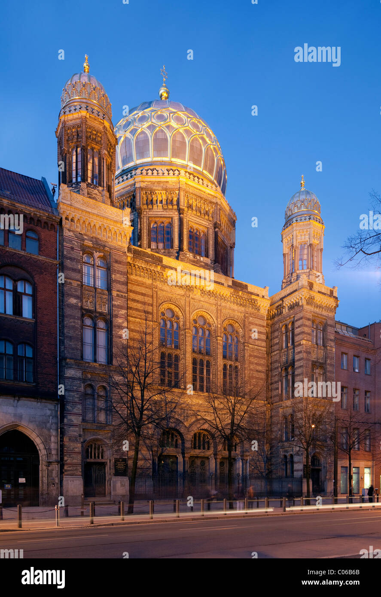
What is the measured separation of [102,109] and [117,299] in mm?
14965

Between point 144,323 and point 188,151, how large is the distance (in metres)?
22.0

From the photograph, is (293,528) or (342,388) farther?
(342,388)

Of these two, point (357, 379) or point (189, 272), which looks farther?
point (357, 379)

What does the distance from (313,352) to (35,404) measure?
90.7 ft

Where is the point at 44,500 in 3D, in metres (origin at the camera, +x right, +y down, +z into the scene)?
(-8.73, 12.11, 33.94)

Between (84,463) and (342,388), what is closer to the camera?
(84,463)

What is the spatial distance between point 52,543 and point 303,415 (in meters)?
35.5

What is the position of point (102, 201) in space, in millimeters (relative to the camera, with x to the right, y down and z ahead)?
(-6530, -7218, 42188)

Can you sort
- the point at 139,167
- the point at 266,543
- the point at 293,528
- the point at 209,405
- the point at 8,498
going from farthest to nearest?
the point at 139,167 > the point at 209,405 > the point at 8,498 > the point at 293,528 > the point at 266,543

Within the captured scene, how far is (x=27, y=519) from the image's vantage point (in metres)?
27.0

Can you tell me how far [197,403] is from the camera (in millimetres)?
46375

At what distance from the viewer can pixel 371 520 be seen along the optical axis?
2489cm

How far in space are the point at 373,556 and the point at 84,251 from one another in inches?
1240

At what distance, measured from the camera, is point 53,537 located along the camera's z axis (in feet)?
62.6

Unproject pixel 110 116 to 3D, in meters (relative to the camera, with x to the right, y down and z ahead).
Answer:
(-6.33, -14.45, 44.88)

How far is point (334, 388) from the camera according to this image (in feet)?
177

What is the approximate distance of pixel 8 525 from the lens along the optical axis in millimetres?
23562

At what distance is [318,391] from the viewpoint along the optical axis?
5212cm

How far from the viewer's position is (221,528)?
2106cm

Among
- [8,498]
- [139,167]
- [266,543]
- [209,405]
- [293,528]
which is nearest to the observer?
[266,543]

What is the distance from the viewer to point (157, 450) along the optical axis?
1610 inches
